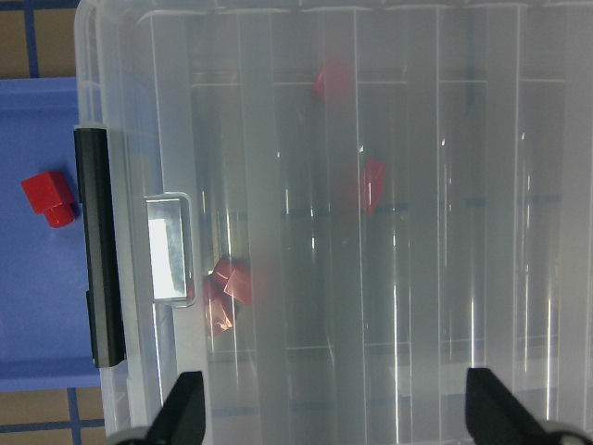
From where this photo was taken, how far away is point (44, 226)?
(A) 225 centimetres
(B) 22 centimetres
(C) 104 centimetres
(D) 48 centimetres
D
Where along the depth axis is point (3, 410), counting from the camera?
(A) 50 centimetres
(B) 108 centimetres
A
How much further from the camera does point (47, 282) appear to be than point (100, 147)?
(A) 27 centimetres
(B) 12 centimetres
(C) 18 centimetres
C
